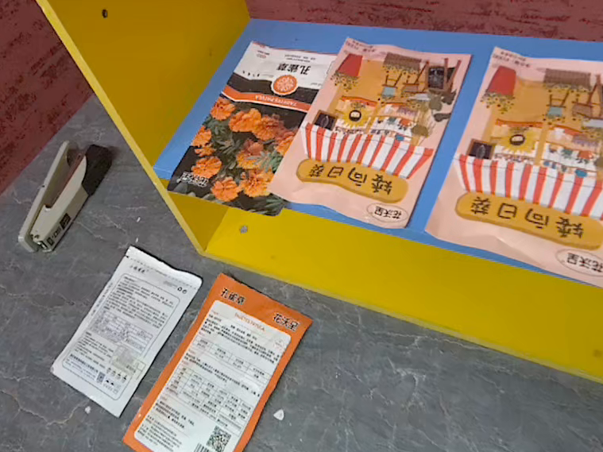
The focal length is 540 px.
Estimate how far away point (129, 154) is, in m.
0.722
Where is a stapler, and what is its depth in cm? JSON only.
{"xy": [81, 168], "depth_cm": 68.8}
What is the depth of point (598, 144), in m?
0.366
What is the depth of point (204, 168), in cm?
45.5
